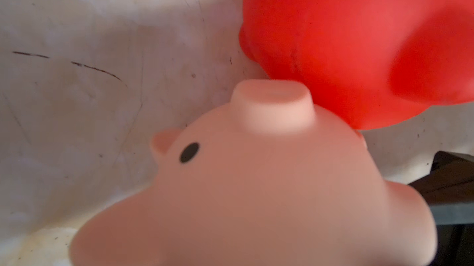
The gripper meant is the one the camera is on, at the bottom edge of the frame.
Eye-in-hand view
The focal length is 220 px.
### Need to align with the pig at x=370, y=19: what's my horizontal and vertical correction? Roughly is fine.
right: 3 cm / up: 9 cm

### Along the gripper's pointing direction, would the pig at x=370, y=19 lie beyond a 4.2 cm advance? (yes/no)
no

